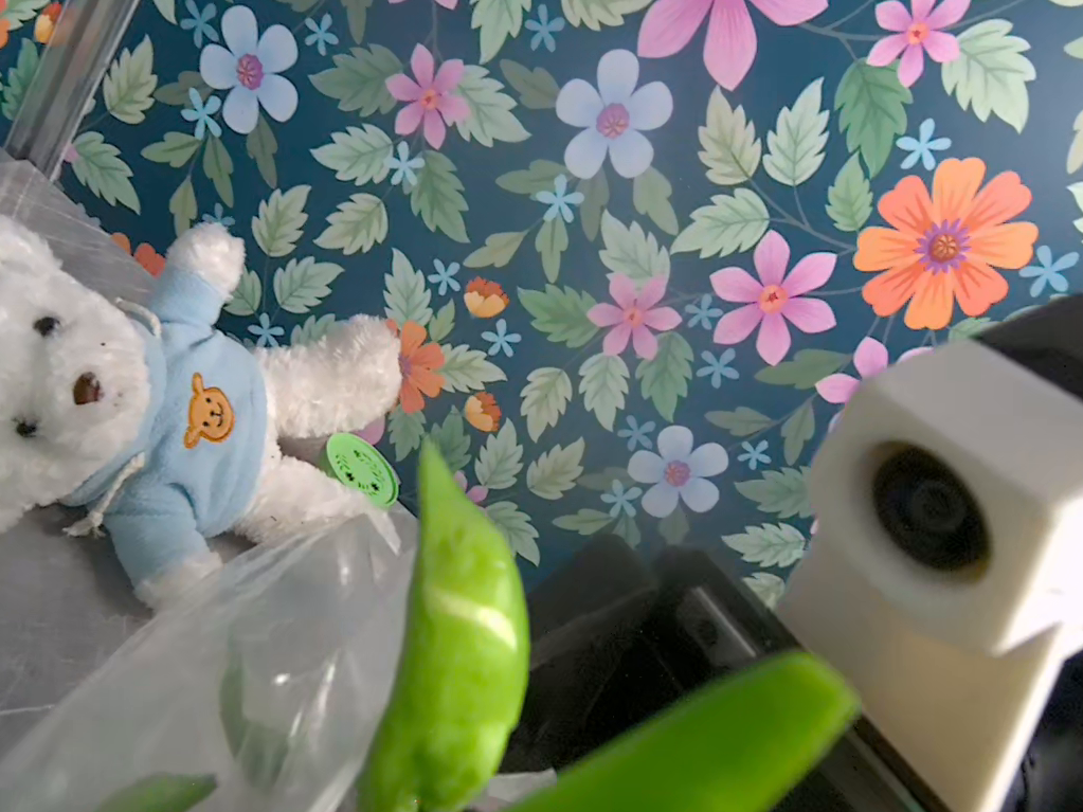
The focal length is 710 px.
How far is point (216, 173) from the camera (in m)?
0.634
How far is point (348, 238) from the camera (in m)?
0.635
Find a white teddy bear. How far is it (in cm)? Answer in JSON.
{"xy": [44, 398], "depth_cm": 32.8}
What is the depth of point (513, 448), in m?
0.687
